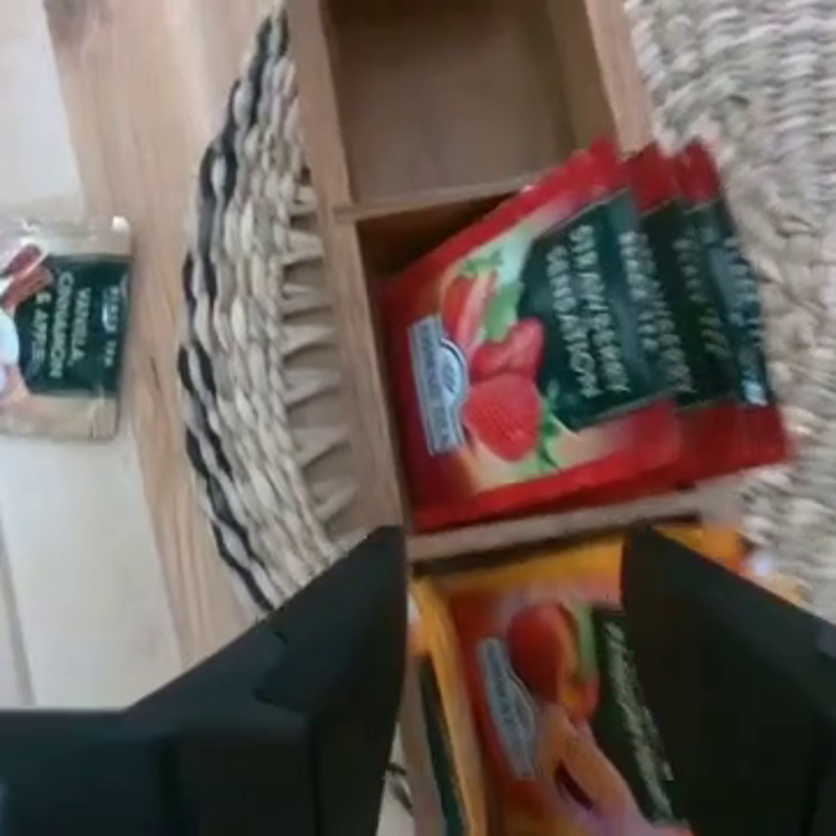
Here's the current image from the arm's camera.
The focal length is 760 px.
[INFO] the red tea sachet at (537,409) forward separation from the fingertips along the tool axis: 0.051 m.
